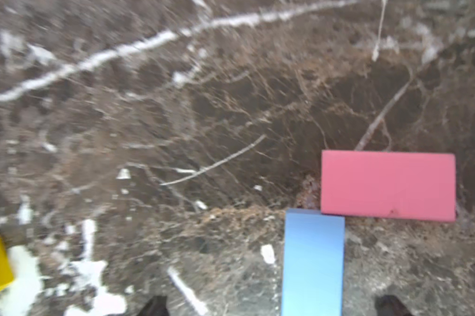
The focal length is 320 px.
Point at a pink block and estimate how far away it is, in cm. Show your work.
Position in the image: (372, 184)
Edge pixels: (321, 183), (455, 187)
Apparent size = √((455 - 321)² + (187 - 183)²) = 134 px
Physical size ≈ 6.1 cm
Depth = focal length · physical size / apparent size = 320 · 6.1 / 134 = 14.6 cm
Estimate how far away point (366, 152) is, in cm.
15.2
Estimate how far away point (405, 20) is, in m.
0.166
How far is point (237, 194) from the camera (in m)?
0.176
